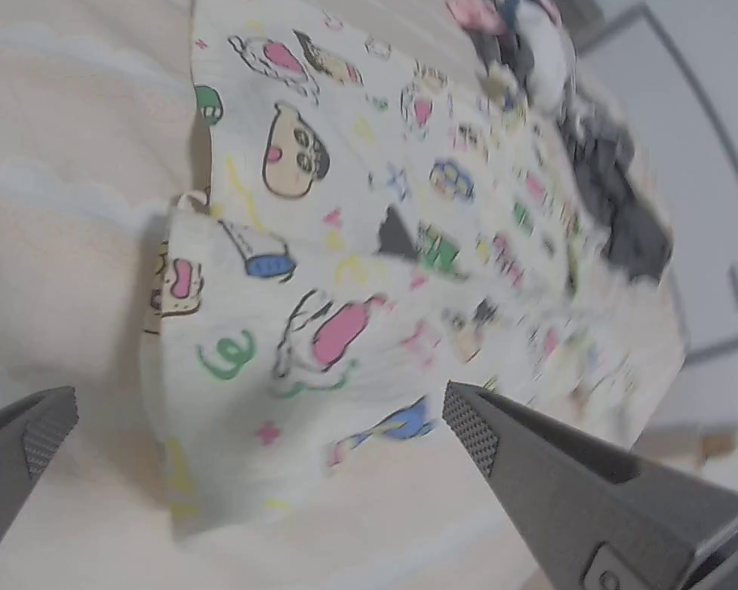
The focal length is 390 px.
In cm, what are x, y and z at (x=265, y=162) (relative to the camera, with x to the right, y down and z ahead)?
(-4.5, -5.8, 16.3)

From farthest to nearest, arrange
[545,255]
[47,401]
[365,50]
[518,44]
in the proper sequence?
1. [518,44]
2. [545,255]
3. [365,50]
4. [47,401]

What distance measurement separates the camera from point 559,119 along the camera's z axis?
2.426ft

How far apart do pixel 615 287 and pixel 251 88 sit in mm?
726

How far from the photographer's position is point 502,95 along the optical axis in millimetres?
463

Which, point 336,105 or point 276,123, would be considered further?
point 336,105

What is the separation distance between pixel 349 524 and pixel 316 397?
78 millimetres

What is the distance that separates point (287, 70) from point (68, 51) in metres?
0.12

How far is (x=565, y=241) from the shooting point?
1.522 ft

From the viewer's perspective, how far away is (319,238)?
7.08 inches

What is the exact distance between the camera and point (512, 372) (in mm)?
289

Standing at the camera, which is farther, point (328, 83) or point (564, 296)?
point (564, 296)

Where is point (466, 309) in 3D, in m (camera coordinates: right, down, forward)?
(0.055, 0.009, 0.228)

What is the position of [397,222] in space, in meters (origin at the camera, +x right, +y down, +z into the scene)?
(0.016, -0.040, 0.222)

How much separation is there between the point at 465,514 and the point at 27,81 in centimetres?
32.6

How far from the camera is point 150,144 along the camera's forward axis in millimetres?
144

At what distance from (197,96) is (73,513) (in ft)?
0.61

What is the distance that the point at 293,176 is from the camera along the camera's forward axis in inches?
6.75

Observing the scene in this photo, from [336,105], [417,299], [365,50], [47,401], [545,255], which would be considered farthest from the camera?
[545,255]

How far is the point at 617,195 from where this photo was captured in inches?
29.26

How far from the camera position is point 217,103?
165 millimetres

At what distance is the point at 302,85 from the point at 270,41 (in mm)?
41
